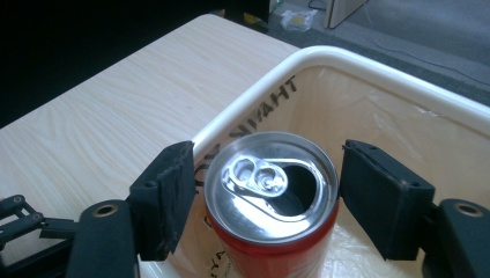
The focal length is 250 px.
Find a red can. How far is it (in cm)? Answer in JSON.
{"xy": [271, 185], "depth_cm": 8.5}
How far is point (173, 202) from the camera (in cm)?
7.5
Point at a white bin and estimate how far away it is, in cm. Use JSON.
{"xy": [332, 97], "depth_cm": 17.7}
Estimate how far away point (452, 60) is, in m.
1.357
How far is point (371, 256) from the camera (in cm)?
21.6
